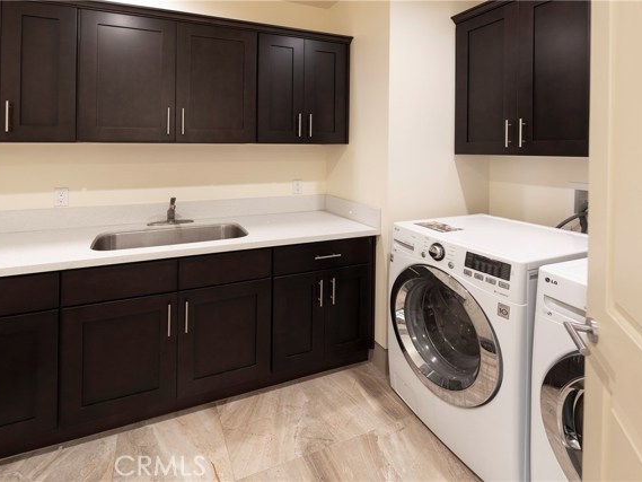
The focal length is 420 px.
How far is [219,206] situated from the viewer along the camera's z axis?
290cm

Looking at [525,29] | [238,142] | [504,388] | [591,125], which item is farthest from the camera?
[238,142]

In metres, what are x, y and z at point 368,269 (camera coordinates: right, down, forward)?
(0.29, 0.18, 2.64)

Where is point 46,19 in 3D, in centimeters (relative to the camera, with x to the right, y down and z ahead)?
(-133, -107, 203)

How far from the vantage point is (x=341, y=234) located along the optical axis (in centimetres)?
248

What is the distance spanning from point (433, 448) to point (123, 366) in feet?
5.01

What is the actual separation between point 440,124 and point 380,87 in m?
0.44

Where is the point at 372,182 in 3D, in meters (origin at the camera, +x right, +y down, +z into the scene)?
(0.33, -0.37, 2.67)

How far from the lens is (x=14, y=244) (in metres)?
2.08

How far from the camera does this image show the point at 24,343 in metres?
1.79

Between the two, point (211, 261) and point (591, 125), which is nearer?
point (591, 125)

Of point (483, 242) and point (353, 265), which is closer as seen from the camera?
point (483, 242)

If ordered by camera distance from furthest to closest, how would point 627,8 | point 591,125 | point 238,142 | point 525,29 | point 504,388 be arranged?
1. point 238,142
2. point 525,29
3. point 504,388
4. point 591,125
5. point 627,8

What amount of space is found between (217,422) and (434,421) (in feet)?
3.59

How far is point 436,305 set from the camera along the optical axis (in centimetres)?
214

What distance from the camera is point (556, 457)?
1.46 m

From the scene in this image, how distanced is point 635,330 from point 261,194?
8.36 feet

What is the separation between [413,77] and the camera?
2.50 meters

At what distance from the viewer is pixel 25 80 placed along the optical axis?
2018mm

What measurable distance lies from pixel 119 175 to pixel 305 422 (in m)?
1.83

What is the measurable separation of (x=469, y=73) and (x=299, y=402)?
2.14 metres

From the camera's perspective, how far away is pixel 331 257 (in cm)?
250

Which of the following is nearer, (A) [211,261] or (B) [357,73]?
(A) [211,261]
